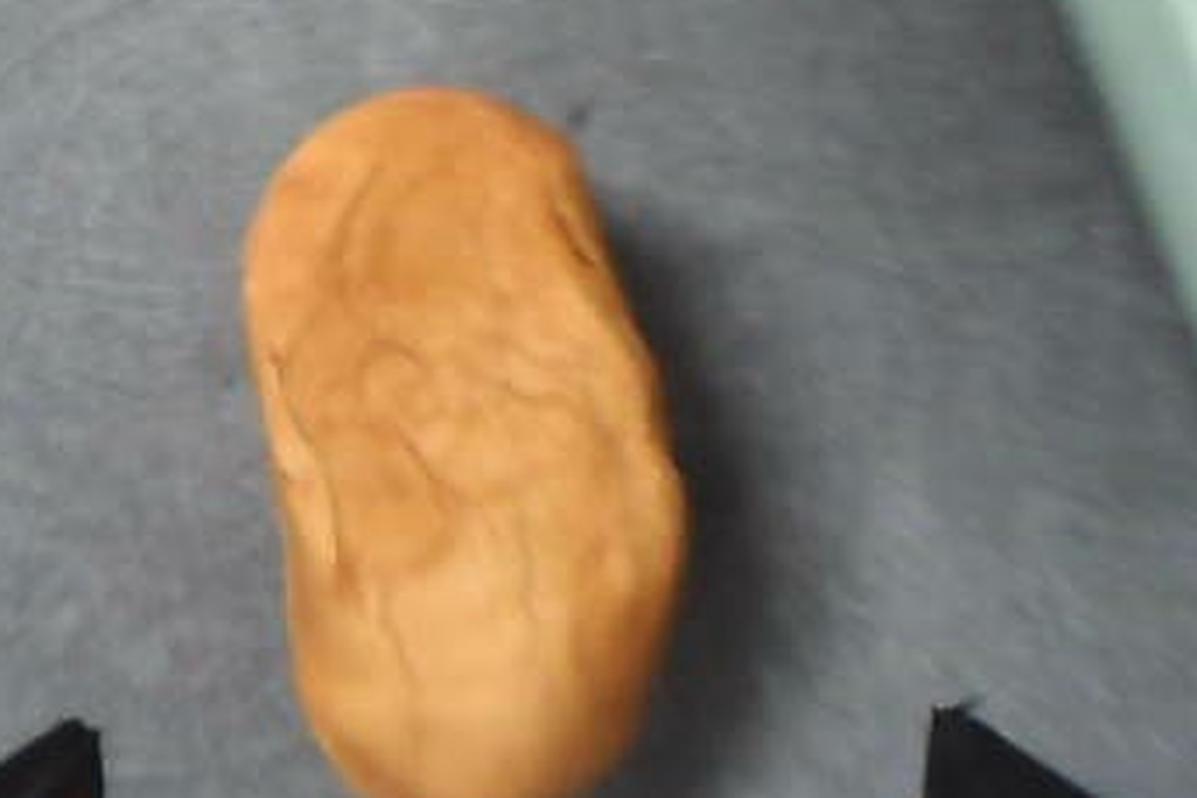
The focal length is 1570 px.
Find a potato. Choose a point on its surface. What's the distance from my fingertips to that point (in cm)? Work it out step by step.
Where the fingertips would meet: at (523, 769), depth ≈ 12.3 cm
Potato: at (460, 446), depth ≈ 18.0 cm
Ahead = object depth - fingertip depth = 18.0 - 12.3 = 5.7 cm
Right of the fingertips ≈ -0.7 cm
Down from the fingertips ≈ -2.3 cm
Straight-line distance = √(ahead² + right² + down²) = √(5.7² + (-0.7)² + (-2.3)²) = 6.2 cm
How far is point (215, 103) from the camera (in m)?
0.243
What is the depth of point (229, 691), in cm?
21.7
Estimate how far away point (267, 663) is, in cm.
21.8
